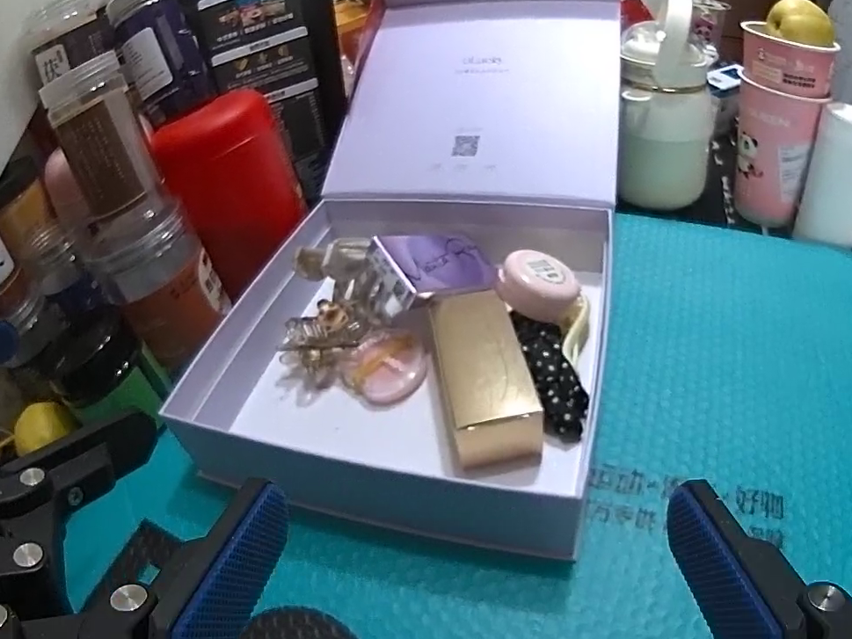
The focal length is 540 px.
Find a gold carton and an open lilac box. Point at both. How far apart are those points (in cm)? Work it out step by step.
Gold carton: pixel (485, 383), depth ≈ 27.2 cm
Open lilac box: pixel (402, 506), depth ≈ 24.0 cm
Difference across the image ≈ 6.7 cm
Depth difference = 27.2 - 24.0 = 3.2 cm
Total distance = √(difference across the image² + depth difference²) = √(6.7² + 3.2²) = 7.4 cm
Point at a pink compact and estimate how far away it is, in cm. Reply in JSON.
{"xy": [540, 278], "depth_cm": 31.3}
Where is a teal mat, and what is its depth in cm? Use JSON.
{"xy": [797, 366], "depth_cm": 30.7}
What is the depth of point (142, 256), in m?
0.296
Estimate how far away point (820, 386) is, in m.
0.293
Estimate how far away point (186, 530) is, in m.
0.262
